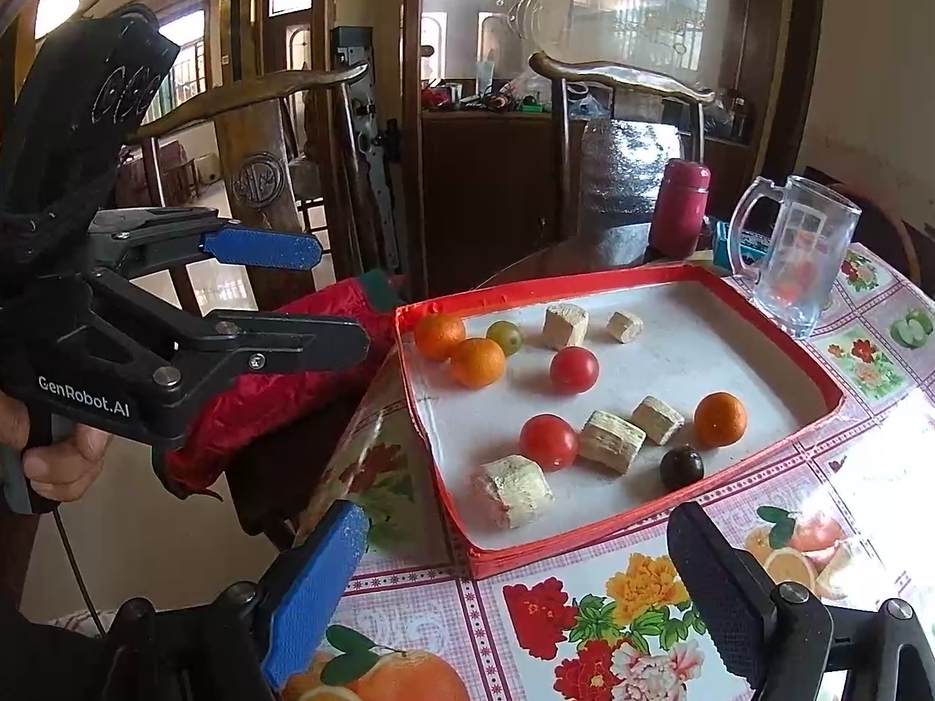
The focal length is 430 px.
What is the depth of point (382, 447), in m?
0.251
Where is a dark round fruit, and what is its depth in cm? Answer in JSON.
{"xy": [681, 466], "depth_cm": 22.1}
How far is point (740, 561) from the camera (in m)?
0.079
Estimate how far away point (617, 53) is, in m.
1.175
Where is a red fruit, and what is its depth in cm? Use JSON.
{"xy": [573, 372], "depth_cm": 26.9}
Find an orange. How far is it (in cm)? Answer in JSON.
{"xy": [408, 690], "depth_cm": 14.7}
